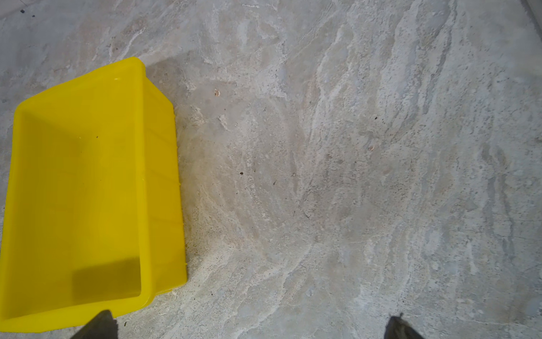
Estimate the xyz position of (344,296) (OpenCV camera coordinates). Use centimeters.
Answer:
(6.9, 11.3, 22.0)

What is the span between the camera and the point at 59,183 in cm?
30.4

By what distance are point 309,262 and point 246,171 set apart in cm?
11.5

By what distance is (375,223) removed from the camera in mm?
232

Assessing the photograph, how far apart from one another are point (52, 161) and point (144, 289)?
0.229 meters

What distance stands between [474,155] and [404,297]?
0.139 metres

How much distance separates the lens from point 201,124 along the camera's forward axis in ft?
1.001

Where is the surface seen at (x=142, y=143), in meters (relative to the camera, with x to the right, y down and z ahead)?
(-0.127, -0.023, 0.233)

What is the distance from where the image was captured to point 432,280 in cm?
21.0

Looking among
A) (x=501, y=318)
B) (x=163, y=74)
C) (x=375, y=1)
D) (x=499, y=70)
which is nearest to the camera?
(x=501, y=318)

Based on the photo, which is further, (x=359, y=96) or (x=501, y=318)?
(x=359, y=96)

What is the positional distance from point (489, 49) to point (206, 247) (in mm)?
348

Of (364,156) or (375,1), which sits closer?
(364,156)

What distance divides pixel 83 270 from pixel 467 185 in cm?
42.9

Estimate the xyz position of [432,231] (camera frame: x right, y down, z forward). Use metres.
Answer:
(0.147, 0.054, 0.220)

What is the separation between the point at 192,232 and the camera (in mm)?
269

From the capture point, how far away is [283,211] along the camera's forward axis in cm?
25.4

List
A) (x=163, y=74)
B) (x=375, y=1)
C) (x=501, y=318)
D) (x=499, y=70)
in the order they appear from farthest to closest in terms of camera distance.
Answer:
(x=163, y=74), (x=375, y=1), (x=499, y=70), (x=501, y=318)

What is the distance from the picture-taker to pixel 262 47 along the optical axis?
0.315m

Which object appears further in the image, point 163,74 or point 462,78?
point 163,74

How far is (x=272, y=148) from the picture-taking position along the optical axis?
0.903 feet

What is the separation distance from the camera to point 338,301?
0.220 meters

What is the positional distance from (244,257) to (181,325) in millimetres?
96
